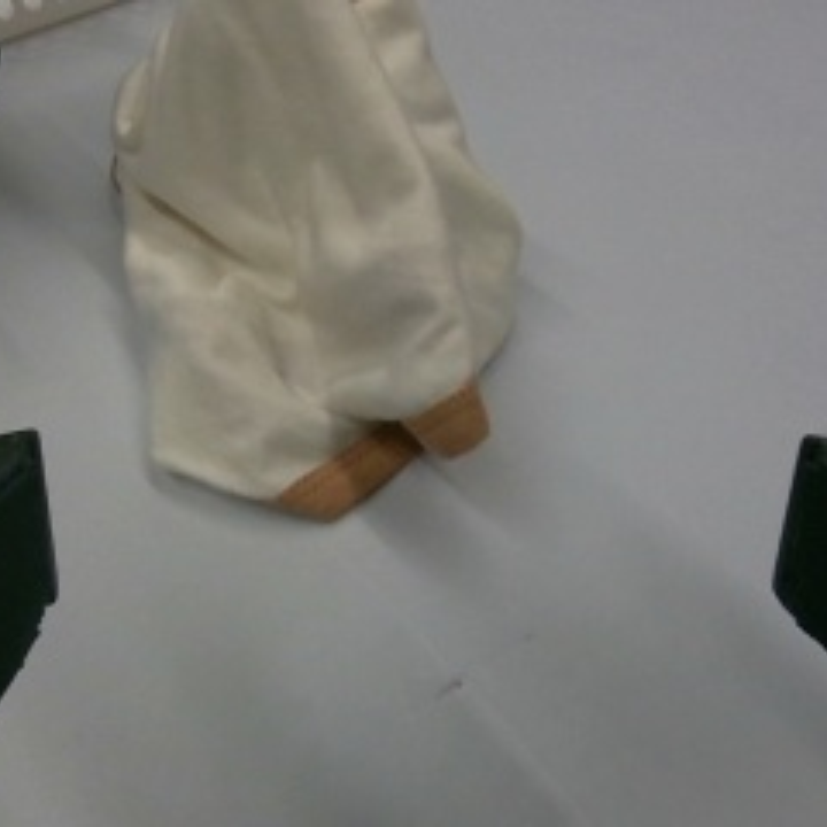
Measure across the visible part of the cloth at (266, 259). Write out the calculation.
Real span ~ 10.3 cm
Endpoints: (130, 280), (515, 223)
Apparent span = sqrt((515 - 130)**2 + (280 - 223)**2) = 389 px
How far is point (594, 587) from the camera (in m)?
0.157
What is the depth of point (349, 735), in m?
0.141
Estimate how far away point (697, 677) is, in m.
0.144
